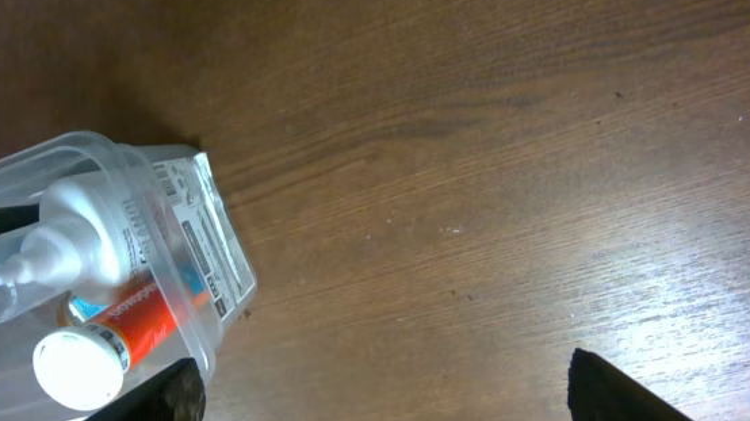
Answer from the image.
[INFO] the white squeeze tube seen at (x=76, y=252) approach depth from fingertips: 3.5 inches
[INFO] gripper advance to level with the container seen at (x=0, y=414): 7.5 inches
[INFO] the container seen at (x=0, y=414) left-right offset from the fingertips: left: 12.2 inches
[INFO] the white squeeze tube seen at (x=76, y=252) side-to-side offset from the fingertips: left: 4.9 inches
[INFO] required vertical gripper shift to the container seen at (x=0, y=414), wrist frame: down: 9.0 inches
